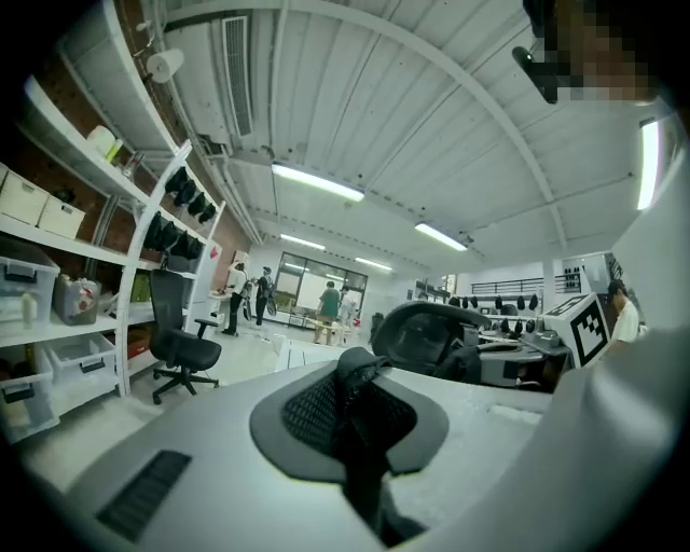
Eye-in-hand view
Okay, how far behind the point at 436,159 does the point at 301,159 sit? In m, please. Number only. 0.5
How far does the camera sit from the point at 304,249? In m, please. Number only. 5.6
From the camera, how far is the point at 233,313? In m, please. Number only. 3.0
